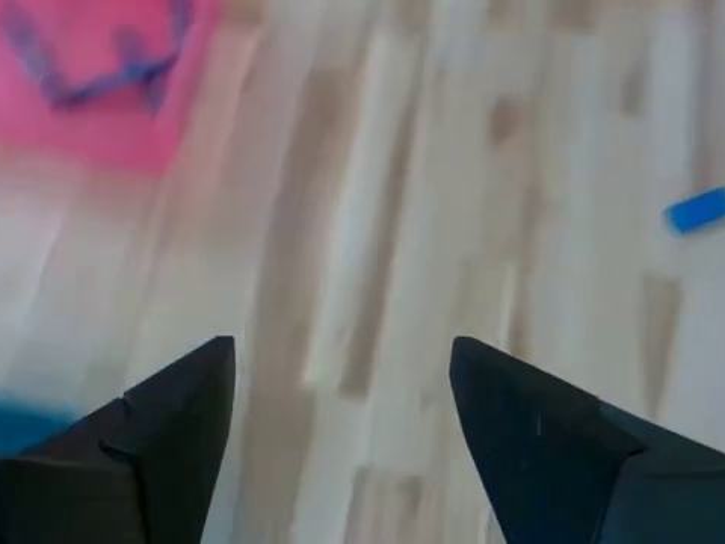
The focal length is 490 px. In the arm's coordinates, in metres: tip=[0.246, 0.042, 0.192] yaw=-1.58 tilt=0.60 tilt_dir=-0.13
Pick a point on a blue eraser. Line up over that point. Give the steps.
Blue eraser: pixel (703, 210)
Going straight down, the gripper lands at: (298, 386)
Error right in the picture: about 0.307 m
Error up in the picture: about 0.129 m
Picture right, in the arm's axes = (cos(yaw), sin(yaw)) = (cos(-1.58), sin(-1.58)) = (-0.009, -1.000)
Picture up, in the arm's axes = (-sin(yaw), cos(yaw)) = (1.000, -0.009)
Move = error right * picture right + error up * picture up = 0.307 * (-0.009, -1.000) + 0.129 * (1.000, -0.009) = (0.126, -0.308) m
Goal = tip + move = (0.246, 0.042) + (0.126, -0.308) = (0.372, -0.266) m
Distance to move = sqrt(0.126^2 + (-0.308)^2) = 0.333 m
Lined up to begin with (within 0.02 m)? 0.333 >= 0.02, so no
